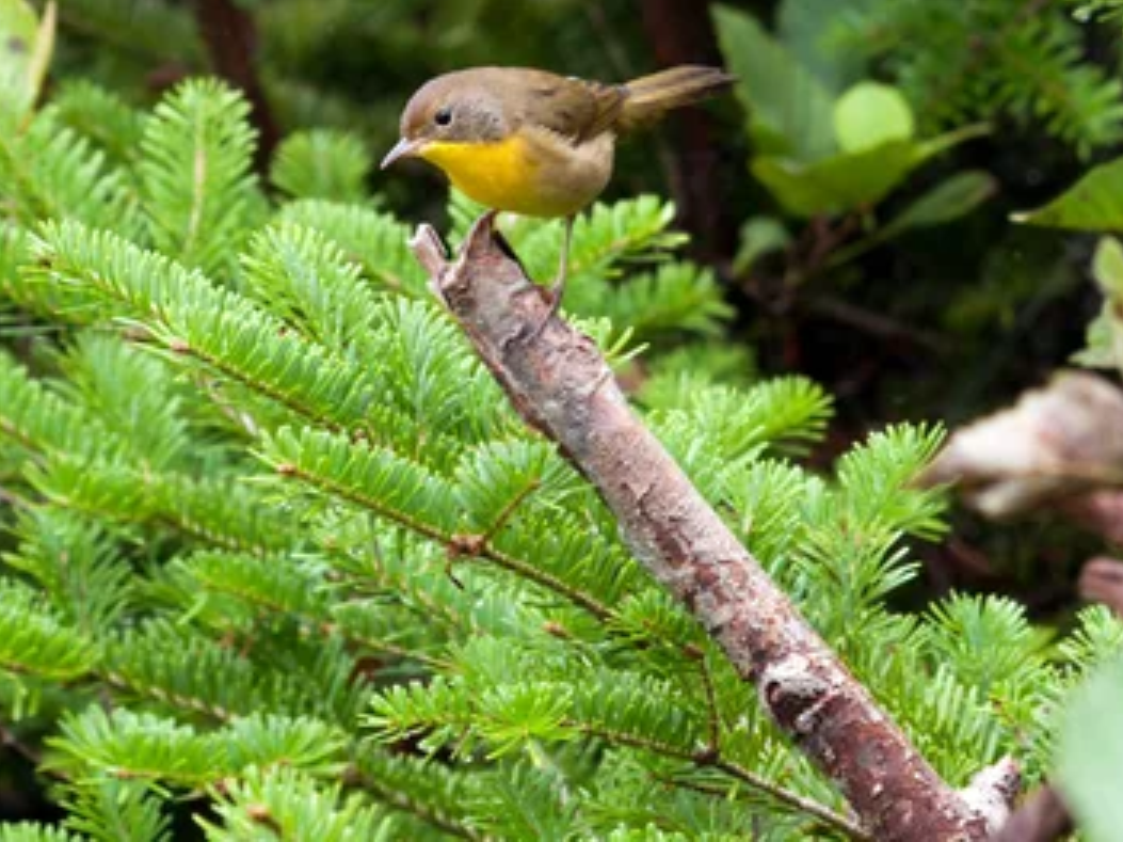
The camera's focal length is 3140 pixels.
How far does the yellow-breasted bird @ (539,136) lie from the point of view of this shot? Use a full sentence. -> The camera sees the yellow-breasted bird @ (539,136) at a depth of 104.2cm.
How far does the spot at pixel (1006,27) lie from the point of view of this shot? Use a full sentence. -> The camera sees the spot at pixel (1006,27) at a depth of 116.4cm.
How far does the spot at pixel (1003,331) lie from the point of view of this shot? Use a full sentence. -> The camera sees the spot at pixel (1003,331) at a depth of 122.8cm.
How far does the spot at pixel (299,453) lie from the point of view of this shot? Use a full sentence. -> The camera sees the spot at pixel (299,453) at a depth of 74.0cm.
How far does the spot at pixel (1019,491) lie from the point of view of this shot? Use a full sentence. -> The camera sees the spot at pixel (1019,491) at a depth of 59.1cm.
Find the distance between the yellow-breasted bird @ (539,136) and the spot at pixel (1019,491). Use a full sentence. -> The yellow-breasted bird @ (539,136) and the spot at pixel (1019,491) are 46.7cm apart.
